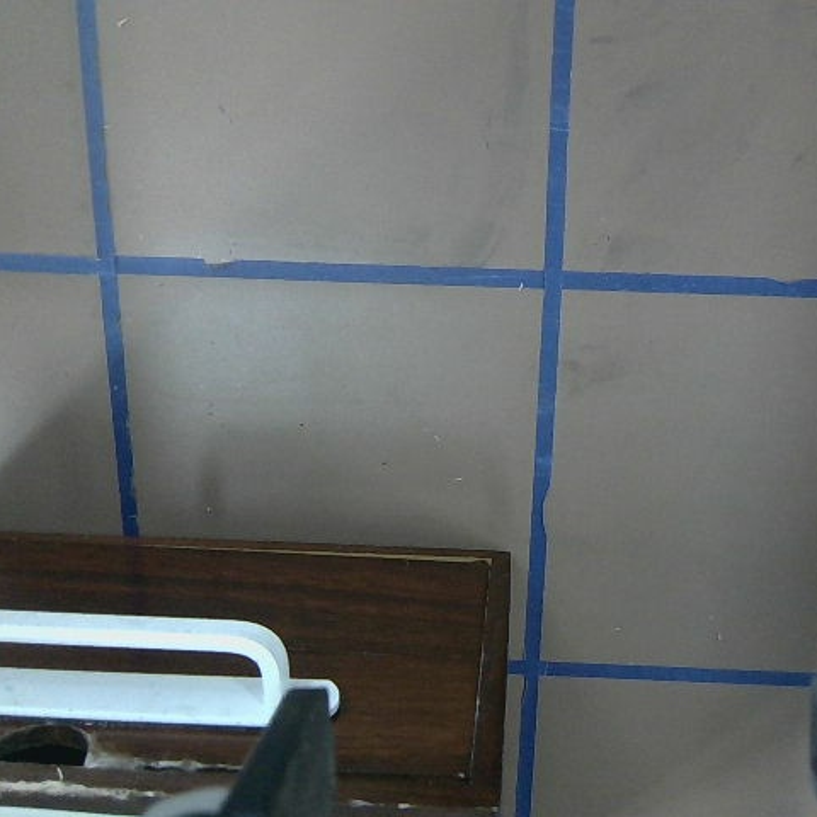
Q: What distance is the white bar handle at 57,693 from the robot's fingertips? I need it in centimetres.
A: ~25.0 cm
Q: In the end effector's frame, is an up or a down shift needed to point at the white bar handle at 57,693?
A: down
